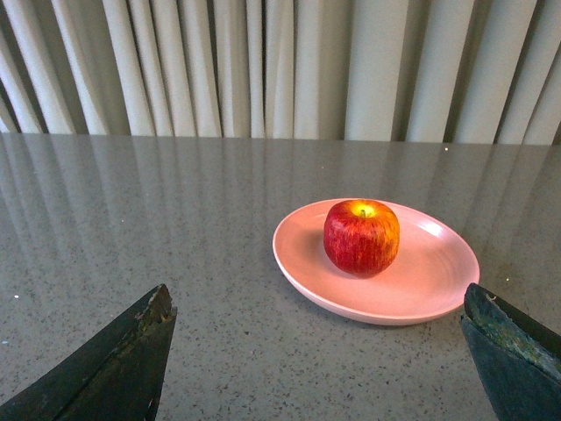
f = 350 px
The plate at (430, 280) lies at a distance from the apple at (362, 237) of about 9.0 centimeters.
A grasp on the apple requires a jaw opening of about 6.8 centimeters.
